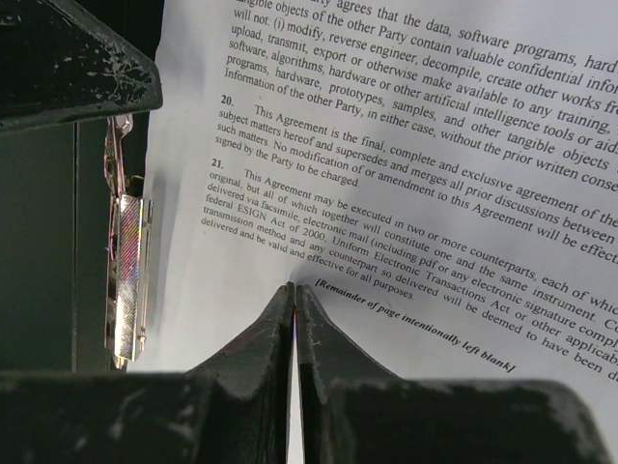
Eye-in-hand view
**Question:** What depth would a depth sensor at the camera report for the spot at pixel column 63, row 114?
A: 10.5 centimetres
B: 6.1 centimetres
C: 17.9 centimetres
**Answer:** A

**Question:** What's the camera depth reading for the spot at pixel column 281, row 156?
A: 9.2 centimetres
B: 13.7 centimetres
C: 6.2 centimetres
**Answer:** B

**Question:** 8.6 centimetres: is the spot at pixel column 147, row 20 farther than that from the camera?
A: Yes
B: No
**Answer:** A

